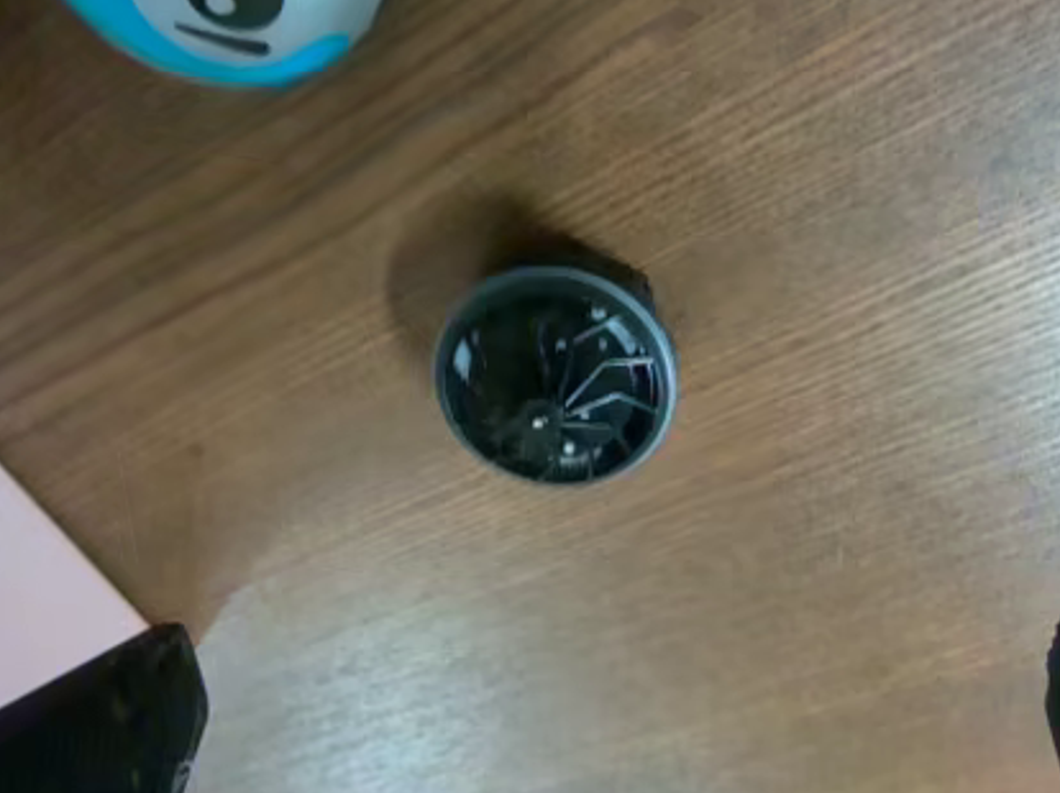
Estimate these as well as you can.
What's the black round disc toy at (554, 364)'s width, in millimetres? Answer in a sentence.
The black round disc toy at (554, 364) has a width of 51 mm.
